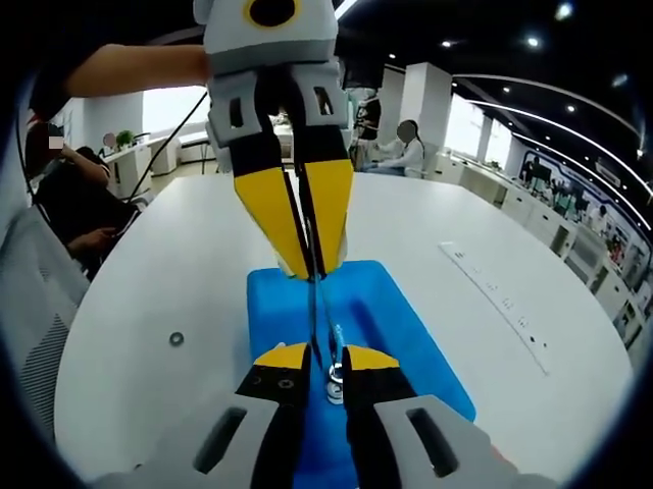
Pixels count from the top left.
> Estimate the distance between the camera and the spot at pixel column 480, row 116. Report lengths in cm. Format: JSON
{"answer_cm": 368}
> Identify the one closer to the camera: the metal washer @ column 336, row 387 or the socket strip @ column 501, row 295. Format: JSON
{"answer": "metal washer"}
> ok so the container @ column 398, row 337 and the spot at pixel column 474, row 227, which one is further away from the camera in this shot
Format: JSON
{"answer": "spot at pixel column 474, row 227"}
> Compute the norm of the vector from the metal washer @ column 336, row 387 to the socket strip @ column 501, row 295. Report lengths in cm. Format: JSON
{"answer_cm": 29}
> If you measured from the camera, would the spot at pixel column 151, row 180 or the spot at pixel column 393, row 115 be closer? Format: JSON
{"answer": "spot at pixel column 151, row 180"}
